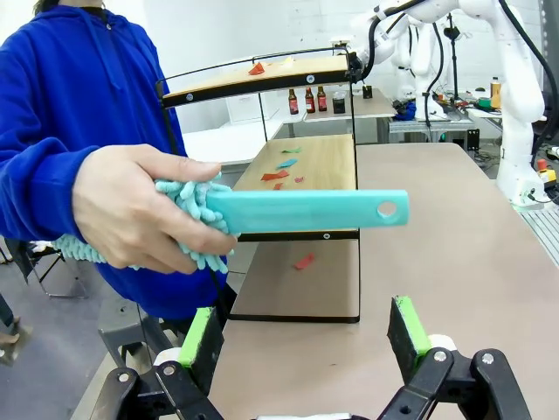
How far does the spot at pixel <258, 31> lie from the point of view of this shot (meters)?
approx. 2.935 m
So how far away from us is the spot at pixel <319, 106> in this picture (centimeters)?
approx. 219.0 cm
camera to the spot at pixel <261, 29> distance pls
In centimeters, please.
approx. 291.7 cm
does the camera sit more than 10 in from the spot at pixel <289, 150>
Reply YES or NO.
YES
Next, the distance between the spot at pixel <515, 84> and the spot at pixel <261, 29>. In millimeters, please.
approx. 2871 mm
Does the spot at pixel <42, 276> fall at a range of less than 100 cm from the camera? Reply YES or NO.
NO
